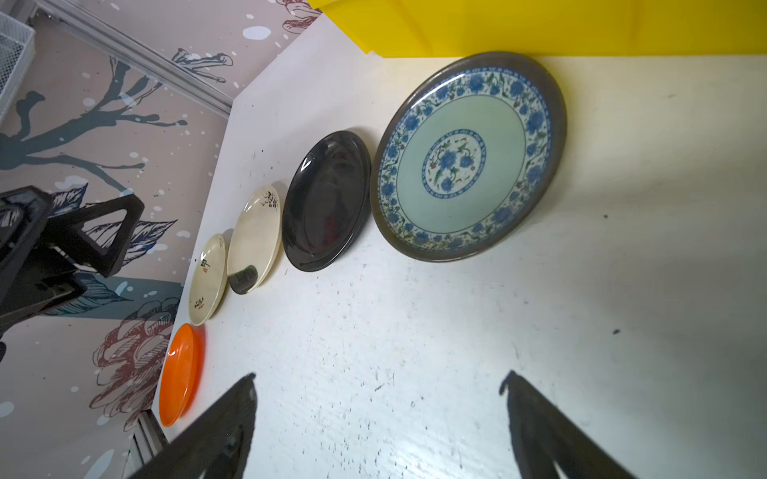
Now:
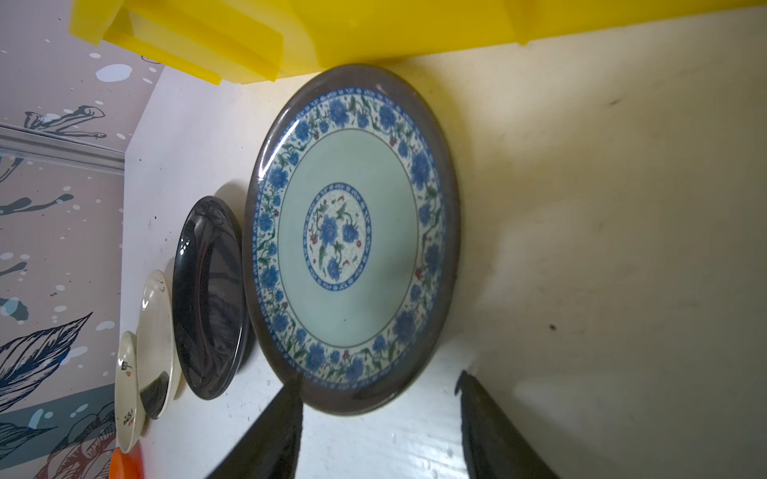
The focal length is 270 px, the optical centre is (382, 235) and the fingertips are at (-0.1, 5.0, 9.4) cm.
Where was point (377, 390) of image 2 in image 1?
[475, 247]
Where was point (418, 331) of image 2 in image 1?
[515, 213]
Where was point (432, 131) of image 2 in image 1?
[553, 97]
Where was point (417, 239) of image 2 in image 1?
[521, 165]
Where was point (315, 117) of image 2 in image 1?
[456, 84]
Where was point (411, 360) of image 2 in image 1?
[505, 230]
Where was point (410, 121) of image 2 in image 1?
[535, 91]
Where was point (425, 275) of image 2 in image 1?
[524, 184]
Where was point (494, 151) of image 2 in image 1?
[589, 117]
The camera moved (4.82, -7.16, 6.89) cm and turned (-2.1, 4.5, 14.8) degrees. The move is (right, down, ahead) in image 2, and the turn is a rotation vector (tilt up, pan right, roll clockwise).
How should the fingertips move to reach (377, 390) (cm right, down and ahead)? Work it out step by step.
Same point in image 1: (475, 247)
Lens distortion: small
Without the rotation = (475, 247) rotated by (2.1, -4.5, -14.8) degrees = (451, 216)
Shift in y = 216 - 390 = -174 px
Pixels from centre = 216 - 235 = -19 px
Depth = (focal length × move down - pixels from centre × move ahead) / shift = (270 × (-7.16) - (-19) × 6.89) / (-174) = (-1933.2 - (-130.91)) / (-174) = -1802.29 / (-174) = 10.4 cm
Right of the camera ≈ -0.2 cm
Down from the camera ≈ 5.7 cm
Offset = (right, down, depth) - fingertips = (-0.2, 5.7, 10.4) - (-0.1, 5.0, 9.4) = (-0.1, 0.7, 1.0) cm
Would closing now pinch that exact spot? maybe
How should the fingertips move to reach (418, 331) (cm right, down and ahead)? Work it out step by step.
Same point in image 1: (515, 213)
Lens distortion: small
Without the rotation = (515, 213) rotated by (2.1, -4.5, -14.8) degrees = (480, 174)
Shift in y = 174 - 331 = -157 px
Pixels from centre = 174 - 235 = -61 px
Depth = (focal length × move down - pixels from centre × move ahead) / shift = (270 × (-7.16) - (-61) × 6.89) / (-157) = (-1933.2 - (-420.29)) / (-157) = -1512.91 / (-157) = 9.6 cm
Right of the camera ≈ 1.3 cm
Down from the camera ≈ 3.2 cm
Offset = (right, down, depth) - fingertips = (1.3, 3.2, 9.6) - (-0.1, 5.0, 9.4) = (1.4, -1.8, 0.2) cm
Would closing now pinch that exact spot? maybe
